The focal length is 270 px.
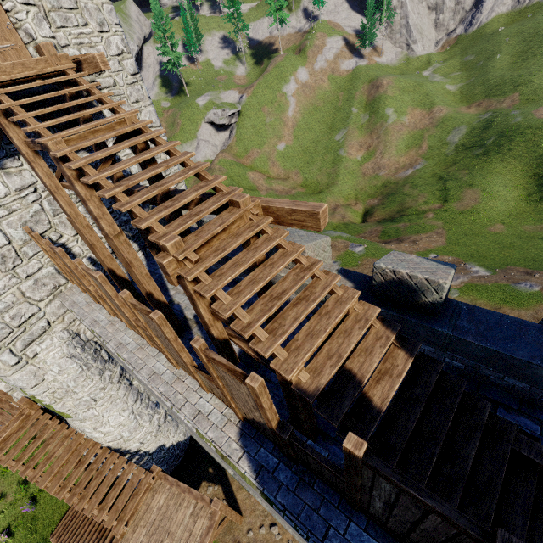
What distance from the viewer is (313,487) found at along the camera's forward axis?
3.82 m

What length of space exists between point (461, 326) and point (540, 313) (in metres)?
19.5

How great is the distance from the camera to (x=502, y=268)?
80.0 ft

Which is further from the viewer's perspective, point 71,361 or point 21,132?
point 71,361

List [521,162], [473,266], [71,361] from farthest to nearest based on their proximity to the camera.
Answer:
[521,162] → [473,266] → [71,361]

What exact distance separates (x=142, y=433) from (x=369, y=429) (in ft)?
37.0

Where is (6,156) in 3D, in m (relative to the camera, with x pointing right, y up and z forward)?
(-7.11, 3.08, 7.28)

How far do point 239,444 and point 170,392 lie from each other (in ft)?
5.95

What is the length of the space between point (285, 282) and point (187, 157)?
2.95 metres

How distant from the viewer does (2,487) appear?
44.9 feet

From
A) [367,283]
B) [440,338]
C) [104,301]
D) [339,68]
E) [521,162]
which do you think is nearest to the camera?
[440,338]

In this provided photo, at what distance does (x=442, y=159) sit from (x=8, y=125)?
5093cm

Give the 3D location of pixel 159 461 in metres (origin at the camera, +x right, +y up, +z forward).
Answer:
(-5.12, -8.64, 12.37)

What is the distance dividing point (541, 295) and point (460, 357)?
21248mm

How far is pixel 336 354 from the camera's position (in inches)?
148

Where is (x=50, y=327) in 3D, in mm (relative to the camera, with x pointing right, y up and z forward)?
(-7066, -1777, 8680)

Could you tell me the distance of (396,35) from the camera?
5953cm

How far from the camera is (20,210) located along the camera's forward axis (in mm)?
7680

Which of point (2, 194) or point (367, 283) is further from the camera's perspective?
point (2, 194)

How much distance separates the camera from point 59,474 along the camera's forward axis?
386 inches

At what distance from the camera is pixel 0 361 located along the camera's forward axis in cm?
768

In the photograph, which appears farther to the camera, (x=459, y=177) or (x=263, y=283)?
(x=459, y=177)

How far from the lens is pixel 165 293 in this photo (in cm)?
948
